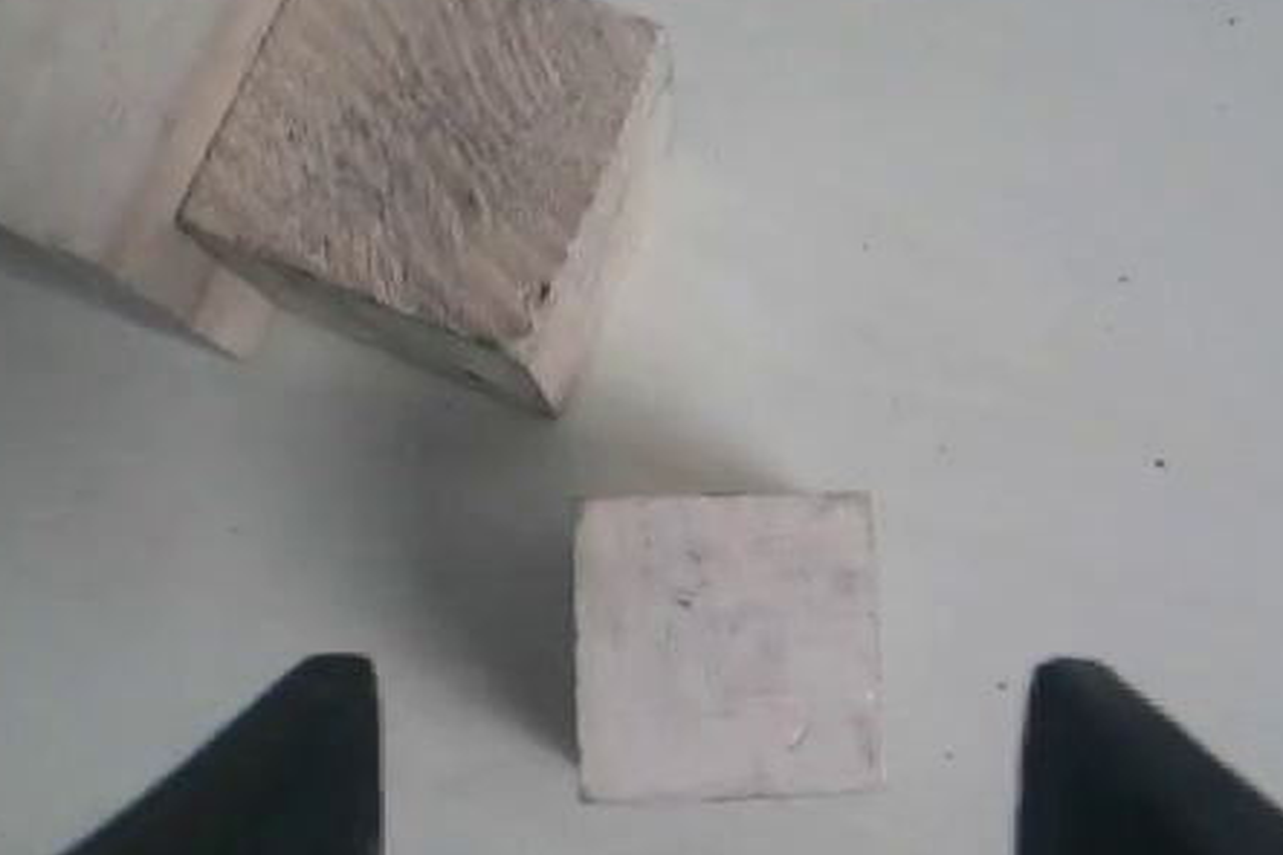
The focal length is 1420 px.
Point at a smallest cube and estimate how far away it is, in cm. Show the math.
Location: (731, 636)
Opposite edges: (723, 495), (731, 797)
Span in pixels = √((731 - 723)² + (797 - 495)²) = 302 px
Physical span ≈ 3.7 cm
Depth = focal length · physical span / span in pixels = 1420 · 3.7 / 302 = 17.4 cm
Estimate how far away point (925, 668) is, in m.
0.225
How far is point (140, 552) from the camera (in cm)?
22.8
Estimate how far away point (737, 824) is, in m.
0.221
